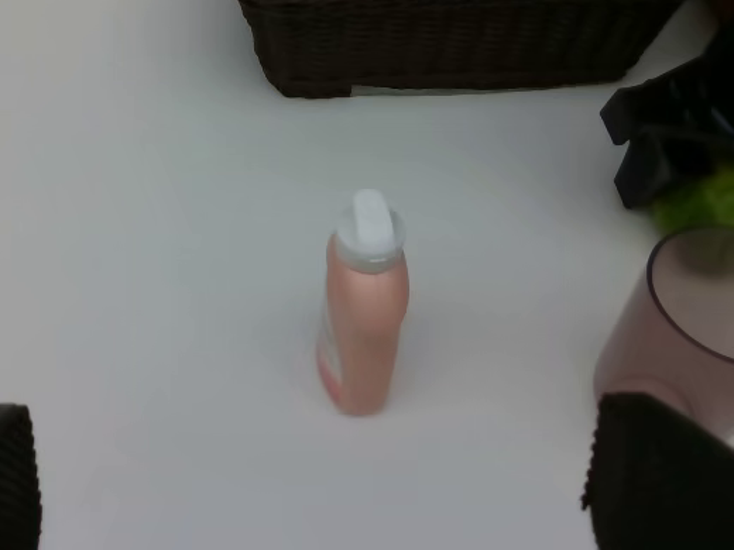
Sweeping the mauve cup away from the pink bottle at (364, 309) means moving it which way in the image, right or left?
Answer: right
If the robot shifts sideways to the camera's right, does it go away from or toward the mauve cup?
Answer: toward
